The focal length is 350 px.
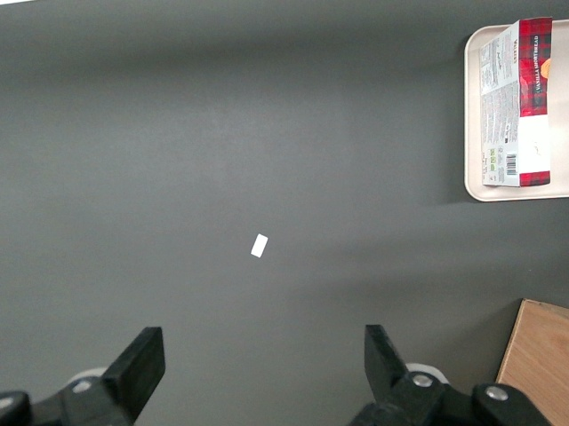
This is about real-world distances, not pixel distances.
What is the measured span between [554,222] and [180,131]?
24.33 inches

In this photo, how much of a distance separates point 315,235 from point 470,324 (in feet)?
0.995

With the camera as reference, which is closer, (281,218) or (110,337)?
(281,218)

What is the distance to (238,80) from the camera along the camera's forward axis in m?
0.544

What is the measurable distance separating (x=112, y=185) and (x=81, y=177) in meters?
0.054

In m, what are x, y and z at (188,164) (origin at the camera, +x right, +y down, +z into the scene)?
(-0.161, -0.087, 0.565)

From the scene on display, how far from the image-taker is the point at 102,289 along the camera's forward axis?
1.961 ft

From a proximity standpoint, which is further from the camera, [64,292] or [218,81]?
[64,292]

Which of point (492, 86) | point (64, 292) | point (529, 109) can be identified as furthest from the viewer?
point (64, 292)

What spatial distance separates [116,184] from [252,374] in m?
0.405

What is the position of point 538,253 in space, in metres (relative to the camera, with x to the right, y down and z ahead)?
(0.409, 0.058, 0.557)

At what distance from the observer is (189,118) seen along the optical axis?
555 mm

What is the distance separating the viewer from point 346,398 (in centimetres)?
61.5

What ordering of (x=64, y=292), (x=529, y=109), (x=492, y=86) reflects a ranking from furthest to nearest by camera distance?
(x=64, y=292)
(x=492, y=86)
(x=529, y=109)

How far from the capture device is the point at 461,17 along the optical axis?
514mm

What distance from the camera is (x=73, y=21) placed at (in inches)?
21.27

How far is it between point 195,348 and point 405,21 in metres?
0.637

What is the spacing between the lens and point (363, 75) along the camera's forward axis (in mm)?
533

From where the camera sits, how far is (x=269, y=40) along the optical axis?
533mm

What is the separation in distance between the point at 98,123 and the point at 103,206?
5.35 inches

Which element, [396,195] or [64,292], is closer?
[396,195]

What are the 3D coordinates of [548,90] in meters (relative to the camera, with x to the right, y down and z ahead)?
(0.373, -0.181, 0.489)

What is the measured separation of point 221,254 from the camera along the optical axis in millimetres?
582
